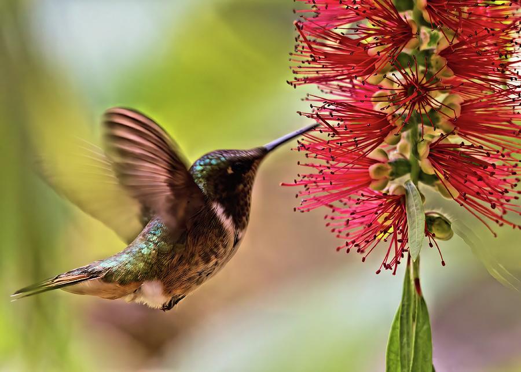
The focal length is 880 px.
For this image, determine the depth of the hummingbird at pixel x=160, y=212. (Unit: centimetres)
Approx. 21.8 centimetres.

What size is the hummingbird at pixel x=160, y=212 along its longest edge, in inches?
Approx. 3.5 inches.

